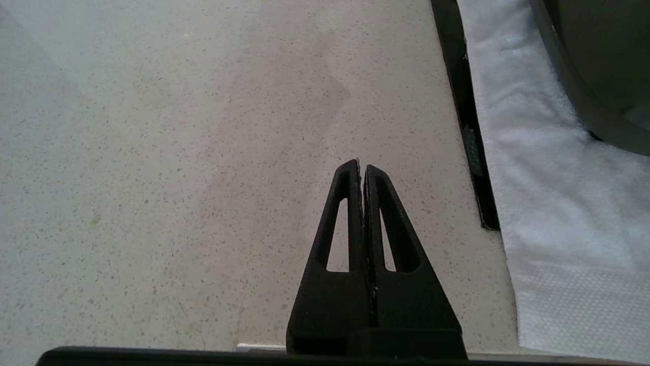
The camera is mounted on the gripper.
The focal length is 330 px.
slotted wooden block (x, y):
Not in this picture.
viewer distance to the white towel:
32cm.
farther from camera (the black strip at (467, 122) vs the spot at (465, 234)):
The black strip at (467, 122).
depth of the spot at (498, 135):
36cm.
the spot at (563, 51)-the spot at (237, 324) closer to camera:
The spot at (237, 324).
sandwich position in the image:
Sandwich not visible.
